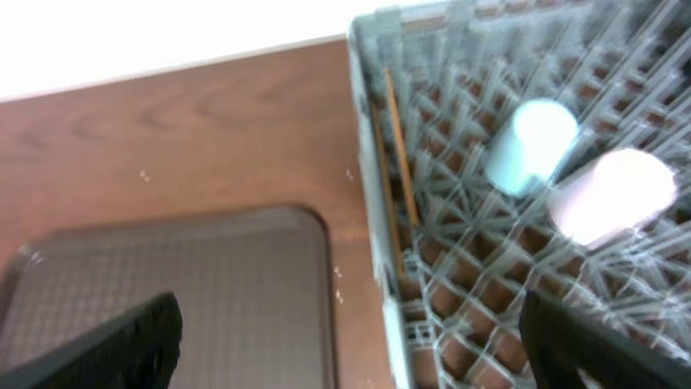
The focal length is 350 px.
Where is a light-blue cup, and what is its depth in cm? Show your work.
Pixel: (530, 146)
Edges: (500, 190), (562, 105)
Size in pixels = √((562 - 500)² + (190 - 105)²) = 105 px
Physical size ≈ 10.2 cm
Distance from the camera = focal length · physical size / size in pixels = 350 · 10.2 / 105 = 34.0 cm
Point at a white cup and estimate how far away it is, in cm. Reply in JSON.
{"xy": [610, 195], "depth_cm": 29.5}
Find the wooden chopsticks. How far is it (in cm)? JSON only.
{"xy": [404, 165], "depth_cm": 42.5}
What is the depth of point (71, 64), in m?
0.547
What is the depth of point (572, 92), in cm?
44.3
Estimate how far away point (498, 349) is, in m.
0.343
